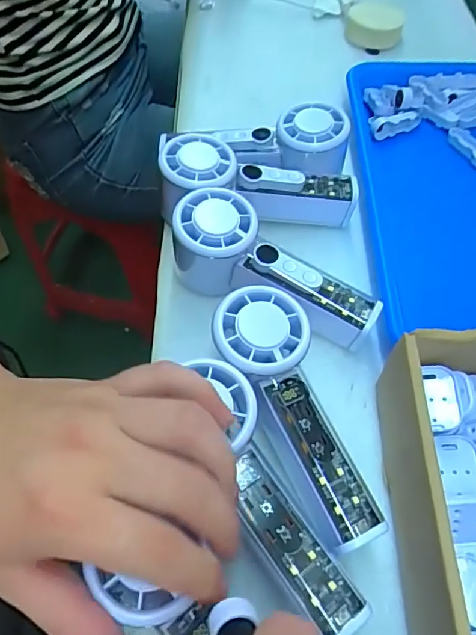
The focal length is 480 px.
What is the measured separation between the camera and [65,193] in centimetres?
73.9

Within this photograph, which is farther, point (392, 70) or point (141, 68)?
point (141, 68)

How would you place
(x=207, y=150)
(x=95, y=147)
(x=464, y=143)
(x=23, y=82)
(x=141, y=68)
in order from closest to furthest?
(x=207, y=150), (x=464, y=143), (x=23, y=82), (x=95, y=147), (x=141, y=68)

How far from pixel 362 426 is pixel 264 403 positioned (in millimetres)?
77

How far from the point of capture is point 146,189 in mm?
740

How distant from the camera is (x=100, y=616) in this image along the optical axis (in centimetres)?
20.1

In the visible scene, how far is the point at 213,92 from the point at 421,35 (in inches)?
17.01

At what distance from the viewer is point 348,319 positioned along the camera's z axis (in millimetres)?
313

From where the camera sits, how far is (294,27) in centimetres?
61.7

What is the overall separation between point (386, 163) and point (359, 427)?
0.284m

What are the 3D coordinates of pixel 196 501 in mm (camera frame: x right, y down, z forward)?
(-18, 77, 200)

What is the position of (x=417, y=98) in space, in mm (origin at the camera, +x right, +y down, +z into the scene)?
(170, -207, 452)

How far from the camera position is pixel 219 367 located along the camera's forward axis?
262 millimetres

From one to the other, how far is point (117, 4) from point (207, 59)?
14.0cm

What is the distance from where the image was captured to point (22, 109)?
645 millimetres

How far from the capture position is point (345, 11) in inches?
21.71

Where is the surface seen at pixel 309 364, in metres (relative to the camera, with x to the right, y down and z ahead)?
(0.050, 0.033, 0.333)

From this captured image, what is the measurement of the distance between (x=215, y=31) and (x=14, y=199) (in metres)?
0.507

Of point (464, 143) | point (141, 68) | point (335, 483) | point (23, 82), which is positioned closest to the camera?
point (335, 483)

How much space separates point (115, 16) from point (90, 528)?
0.699m

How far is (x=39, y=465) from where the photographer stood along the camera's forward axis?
182 millimetres

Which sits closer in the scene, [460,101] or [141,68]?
[460,101]

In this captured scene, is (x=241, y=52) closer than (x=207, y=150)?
No
